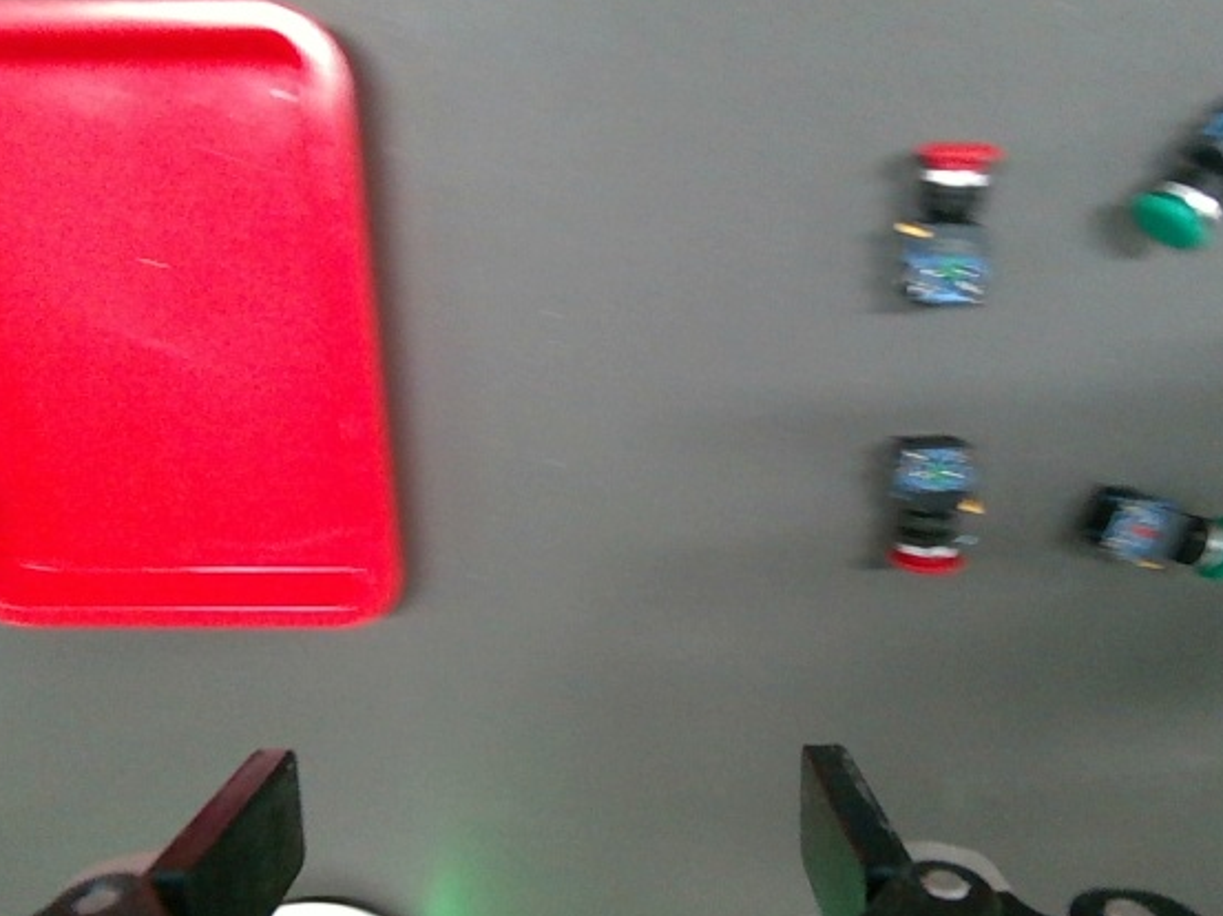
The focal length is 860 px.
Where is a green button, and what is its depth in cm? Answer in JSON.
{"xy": [1159, 211], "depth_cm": 42.7}
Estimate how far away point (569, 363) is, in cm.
48.1
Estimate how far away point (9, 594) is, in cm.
51.9
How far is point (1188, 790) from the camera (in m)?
0.58
